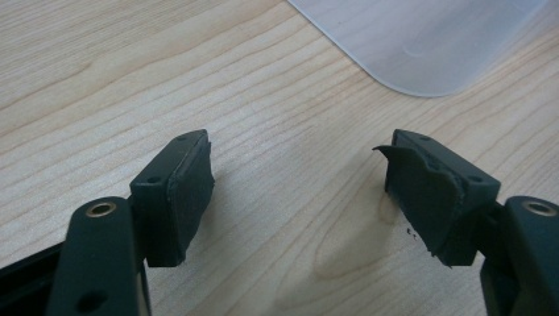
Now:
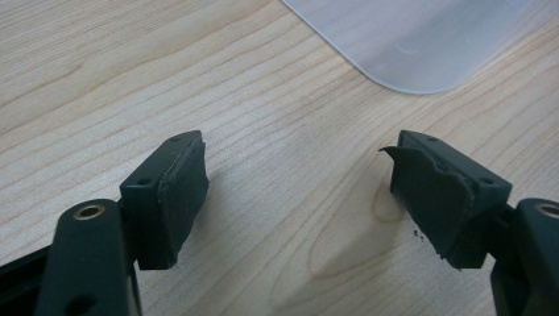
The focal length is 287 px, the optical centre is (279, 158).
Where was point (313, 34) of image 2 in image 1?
[320, 36]
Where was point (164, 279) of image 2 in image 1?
[171, 277]
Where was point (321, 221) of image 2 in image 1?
[327, 222]
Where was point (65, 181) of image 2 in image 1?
[73, 178]
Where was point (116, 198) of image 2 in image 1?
[125, 195]
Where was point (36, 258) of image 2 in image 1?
[47, 254]
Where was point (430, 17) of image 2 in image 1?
[437, 21]
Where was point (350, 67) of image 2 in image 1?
[357, 69]
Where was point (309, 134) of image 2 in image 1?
[315, 136]
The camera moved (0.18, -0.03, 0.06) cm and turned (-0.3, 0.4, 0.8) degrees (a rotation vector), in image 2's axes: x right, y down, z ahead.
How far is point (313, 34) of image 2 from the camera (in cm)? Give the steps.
Match in image 1: (320, 36)
Lens distortion: small
Corrected for the turn = (320, 36) rotated by (0.3, -0.4, -0.8) degrees = (316, 34)
Parallax in x = 316 - 313 = 3 px, too small to triangulate
Depth ~ 13.9 cm
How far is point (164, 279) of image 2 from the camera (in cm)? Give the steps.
Match in image 1: (171, 277)
Lens distortion: small
Corrected for the turn = (171, 277) rotated by (0.3, -0.4, -0.8) degrees = (171, 277)
Parallax in x = 171 - 164 = 7 px, too small to triangulate
Depth ~ 9.3 cm
